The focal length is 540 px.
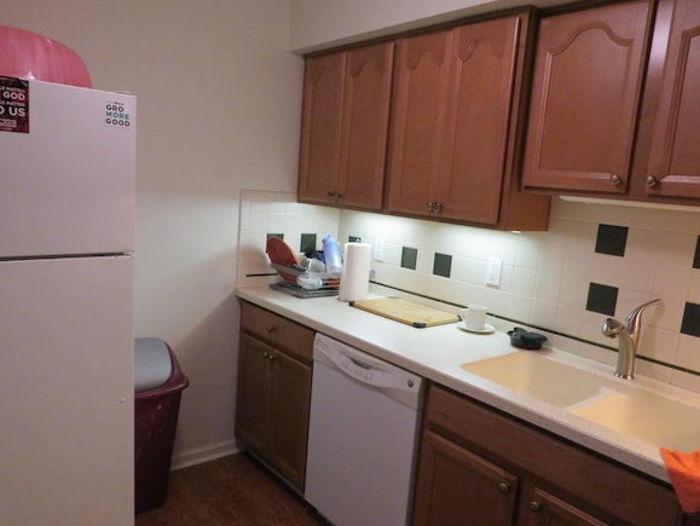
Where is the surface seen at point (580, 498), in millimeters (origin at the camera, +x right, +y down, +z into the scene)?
(593, 606, 1378)

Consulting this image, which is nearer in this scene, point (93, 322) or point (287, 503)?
point (93, 322)

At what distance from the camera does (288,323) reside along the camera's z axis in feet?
7.83

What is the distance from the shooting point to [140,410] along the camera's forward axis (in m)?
2.15

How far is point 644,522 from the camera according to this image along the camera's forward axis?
1256 mm

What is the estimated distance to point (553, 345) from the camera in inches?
81.4

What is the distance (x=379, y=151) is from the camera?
2388 millimetres

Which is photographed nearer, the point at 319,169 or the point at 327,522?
the point at 327,522

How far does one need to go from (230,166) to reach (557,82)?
5.09ft

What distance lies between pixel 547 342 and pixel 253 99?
5.83 feet

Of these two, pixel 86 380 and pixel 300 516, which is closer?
pixel 86 380

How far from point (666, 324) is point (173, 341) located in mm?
2089

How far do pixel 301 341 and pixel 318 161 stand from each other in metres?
0.96

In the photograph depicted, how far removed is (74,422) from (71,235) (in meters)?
0.56

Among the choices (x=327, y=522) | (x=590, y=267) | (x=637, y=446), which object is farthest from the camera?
(x=327, y=522)

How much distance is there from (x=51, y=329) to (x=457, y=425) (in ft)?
4.04

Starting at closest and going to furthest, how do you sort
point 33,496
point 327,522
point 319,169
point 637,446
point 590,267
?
point 637,446 → point 33,496 → point 590,267 → point 327,522 → point 319,169

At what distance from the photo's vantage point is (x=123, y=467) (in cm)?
170

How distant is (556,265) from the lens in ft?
6.75

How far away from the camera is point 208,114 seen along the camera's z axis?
2.56m

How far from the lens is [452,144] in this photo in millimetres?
2060

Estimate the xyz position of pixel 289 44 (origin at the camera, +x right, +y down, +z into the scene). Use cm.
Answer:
(-31, -111, 276)

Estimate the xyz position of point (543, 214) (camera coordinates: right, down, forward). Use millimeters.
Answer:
(734, -183, 2050)
